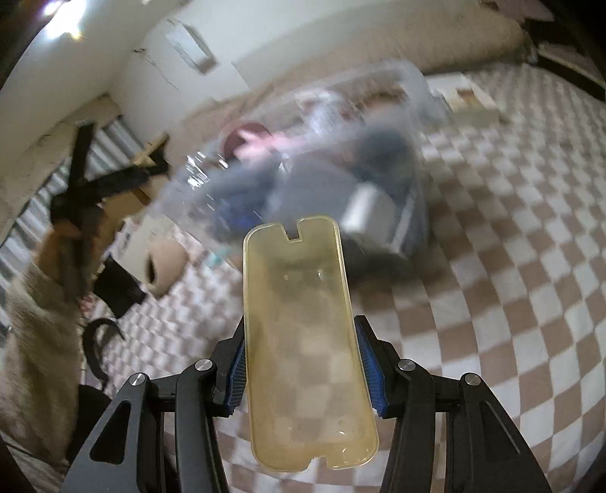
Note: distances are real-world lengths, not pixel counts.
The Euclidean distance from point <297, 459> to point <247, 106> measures 43.3 in.
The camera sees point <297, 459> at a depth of 3.4 in.
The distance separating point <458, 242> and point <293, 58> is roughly 43.0 in.
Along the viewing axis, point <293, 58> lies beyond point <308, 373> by 26.7 in.
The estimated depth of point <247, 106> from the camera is 33.0 in.
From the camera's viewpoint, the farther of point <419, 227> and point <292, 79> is point <292, 79>.
